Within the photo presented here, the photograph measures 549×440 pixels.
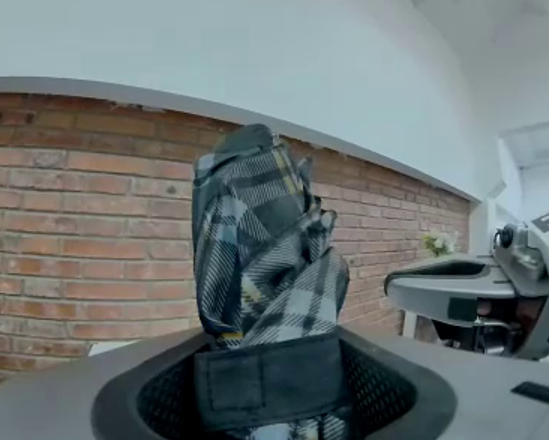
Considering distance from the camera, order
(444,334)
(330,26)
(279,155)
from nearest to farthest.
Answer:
(279,155), (444,334), (330,26)

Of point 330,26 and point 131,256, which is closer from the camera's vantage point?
point 131,256

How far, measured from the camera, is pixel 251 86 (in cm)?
61.4

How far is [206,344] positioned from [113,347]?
71.2 centimetres

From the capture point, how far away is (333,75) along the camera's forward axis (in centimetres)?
77.5

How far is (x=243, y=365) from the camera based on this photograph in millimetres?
73

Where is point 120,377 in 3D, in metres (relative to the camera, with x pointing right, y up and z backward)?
(-0.049, -0.051, -0.056)

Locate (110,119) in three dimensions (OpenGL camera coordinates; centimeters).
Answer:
(-49.3, 30.1, -55.7)

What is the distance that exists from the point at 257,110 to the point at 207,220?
2.035ft

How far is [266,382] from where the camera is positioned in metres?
0.07

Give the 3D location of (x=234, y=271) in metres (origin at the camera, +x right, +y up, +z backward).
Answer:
(-0.017, -0.022, -0.095)

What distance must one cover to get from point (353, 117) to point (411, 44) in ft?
3.56

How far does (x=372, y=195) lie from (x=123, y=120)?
3.619 ft

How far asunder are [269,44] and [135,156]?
1.844ft

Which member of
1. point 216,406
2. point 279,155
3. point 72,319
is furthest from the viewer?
point 72,319

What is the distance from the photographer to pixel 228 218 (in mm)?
99

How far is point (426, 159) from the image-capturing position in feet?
3.71

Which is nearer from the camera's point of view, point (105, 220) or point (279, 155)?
point (279, 155)

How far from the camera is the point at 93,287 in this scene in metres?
0.54

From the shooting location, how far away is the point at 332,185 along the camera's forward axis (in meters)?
0.96

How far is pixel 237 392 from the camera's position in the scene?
0.236 feet

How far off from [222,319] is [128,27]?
2.487 feet
